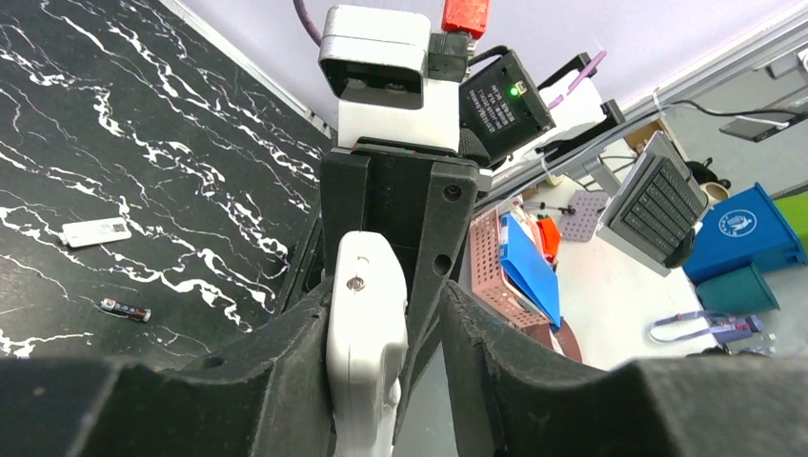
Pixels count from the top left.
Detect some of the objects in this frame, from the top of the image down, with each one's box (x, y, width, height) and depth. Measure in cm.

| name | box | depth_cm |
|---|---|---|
| black keyboard | [610, 157, 94, 105] | 78.2 |
| blue plastic bin | [683, 183, 125, 101] | 212.5 |
| green box | [775, 193, 33, 55] | 229.0 |
| blue folder | [500, 213, 61, 115] | 86.4 |
| white rectangular eraser | [59, 217, 72, 31] | 39.3 |
| black battery | [100, 298, 52, 25] | 38.2 |

